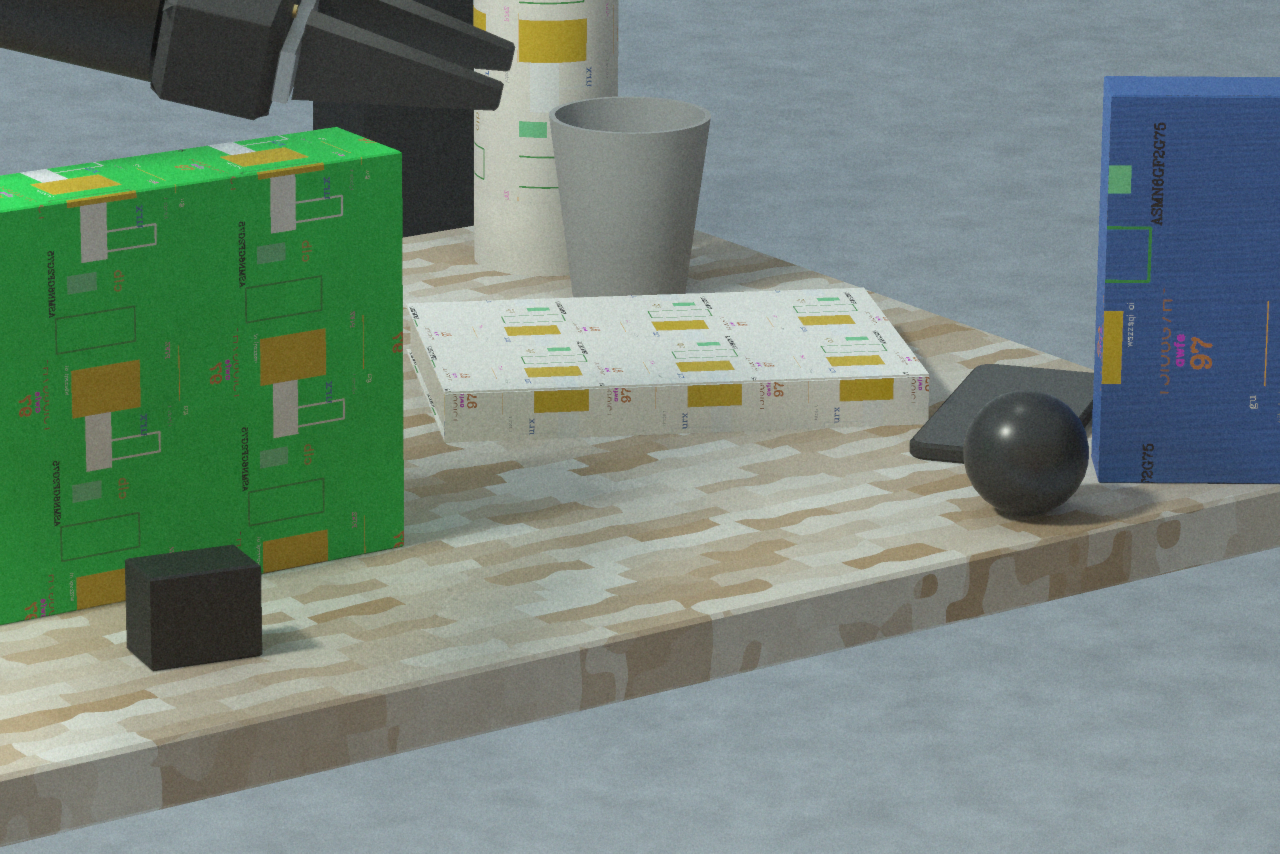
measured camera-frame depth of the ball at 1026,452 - 234 centimeters
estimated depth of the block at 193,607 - 216 centimeters
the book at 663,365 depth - 252 centimeters
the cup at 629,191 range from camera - 268 centimeters
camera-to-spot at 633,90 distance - 649 centimeters
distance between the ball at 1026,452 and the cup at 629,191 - 40 centimeters
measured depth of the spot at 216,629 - 217 centimeters
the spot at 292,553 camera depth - 229 centimeters
